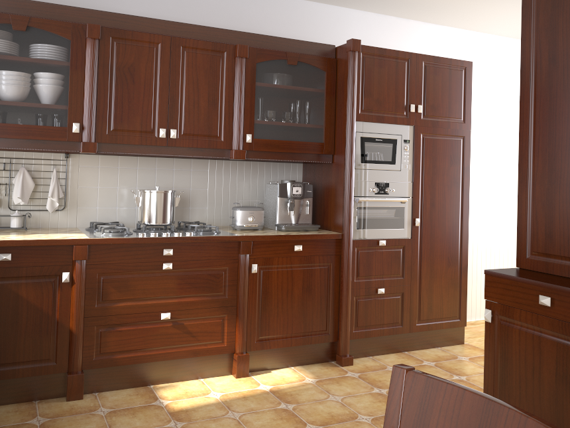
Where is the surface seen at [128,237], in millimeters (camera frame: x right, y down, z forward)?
(-819, 123, 3130)

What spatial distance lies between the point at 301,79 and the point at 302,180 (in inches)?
32.5

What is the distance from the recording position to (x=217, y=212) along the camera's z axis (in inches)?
157

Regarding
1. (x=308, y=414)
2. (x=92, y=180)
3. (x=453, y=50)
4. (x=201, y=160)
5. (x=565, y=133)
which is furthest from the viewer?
(x=453, y=50)

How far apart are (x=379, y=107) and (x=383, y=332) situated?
1481 millimetres

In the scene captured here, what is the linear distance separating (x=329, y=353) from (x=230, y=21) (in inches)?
89.8

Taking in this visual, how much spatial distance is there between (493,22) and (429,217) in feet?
5.80

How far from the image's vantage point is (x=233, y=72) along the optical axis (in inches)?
137

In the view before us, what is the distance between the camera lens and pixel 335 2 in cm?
416

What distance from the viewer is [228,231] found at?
11.8 feet

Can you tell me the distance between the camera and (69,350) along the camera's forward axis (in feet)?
10.1

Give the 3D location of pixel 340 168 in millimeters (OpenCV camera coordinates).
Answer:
(355, -293, 3740)

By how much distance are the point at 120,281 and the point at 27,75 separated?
1.17 metres

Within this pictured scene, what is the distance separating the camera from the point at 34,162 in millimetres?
3479

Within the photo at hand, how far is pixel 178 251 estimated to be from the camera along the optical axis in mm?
3292

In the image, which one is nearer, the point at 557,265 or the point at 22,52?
the point at 557,265

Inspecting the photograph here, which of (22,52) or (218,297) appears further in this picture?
(218,297)

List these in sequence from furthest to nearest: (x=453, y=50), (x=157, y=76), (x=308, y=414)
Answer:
1. (x=453, y=50)
2. (x=157, y=76)
3. (x=308, y=414)

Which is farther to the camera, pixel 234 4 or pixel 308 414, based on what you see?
pixel 234 4

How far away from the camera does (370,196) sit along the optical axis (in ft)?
12.6

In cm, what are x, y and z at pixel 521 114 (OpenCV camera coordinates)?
(101, -42, 246)

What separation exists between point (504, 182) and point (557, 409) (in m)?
3.23

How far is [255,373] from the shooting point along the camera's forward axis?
354cm
